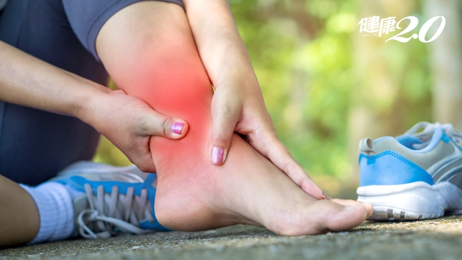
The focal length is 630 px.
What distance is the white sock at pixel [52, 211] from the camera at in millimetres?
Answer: 725
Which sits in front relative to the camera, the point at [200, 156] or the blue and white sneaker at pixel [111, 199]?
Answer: point at [200, 156]
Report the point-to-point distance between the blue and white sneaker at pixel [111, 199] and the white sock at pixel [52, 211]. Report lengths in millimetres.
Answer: 70
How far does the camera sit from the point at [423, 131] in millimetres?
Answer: 779
